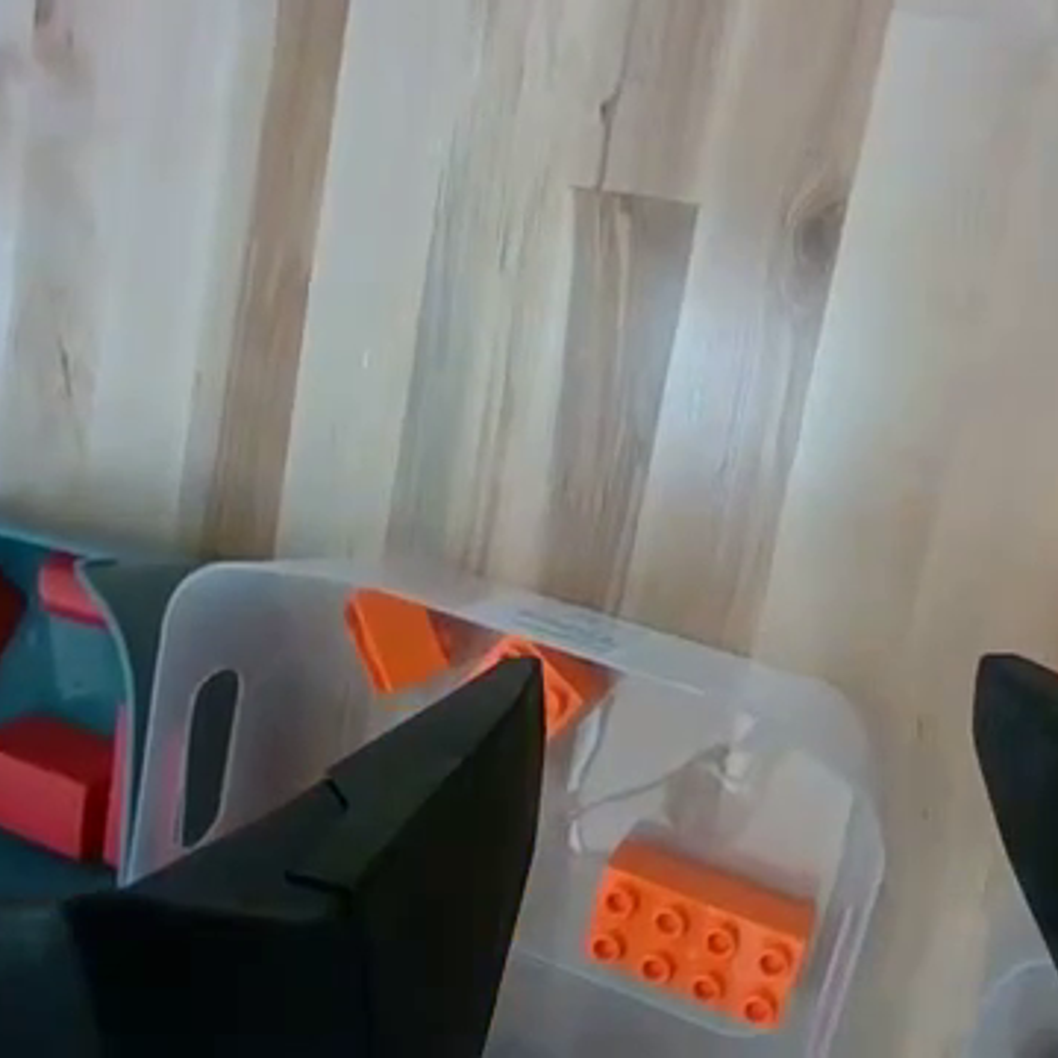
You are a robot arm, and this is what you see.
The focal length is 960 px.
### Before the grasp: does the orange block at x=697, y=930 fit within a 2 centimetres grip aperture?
no

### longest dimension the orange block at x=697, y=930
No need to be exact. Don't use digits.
six centimetres

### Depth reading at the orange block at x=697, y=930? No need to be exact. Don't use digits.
twenty-eight centimetres

